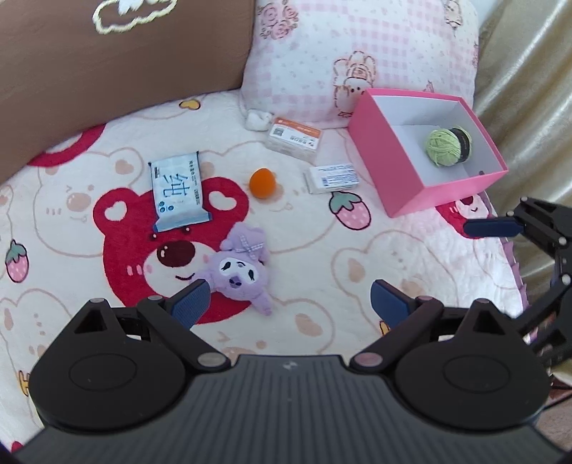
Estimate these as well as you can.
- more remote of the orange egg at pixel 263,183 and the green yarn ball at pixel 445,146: green yarn ball
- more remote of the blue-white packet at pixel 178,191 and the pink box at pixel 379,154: pink box
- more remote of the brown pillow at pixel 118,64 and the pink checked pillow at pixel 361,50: pink checked pillow
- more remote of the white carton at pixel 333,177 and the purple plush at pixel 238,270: white carton
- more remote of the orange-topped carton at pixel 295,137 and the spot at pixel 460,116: spot at pixel 460,116
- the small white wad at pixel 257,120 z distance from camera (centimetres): 44
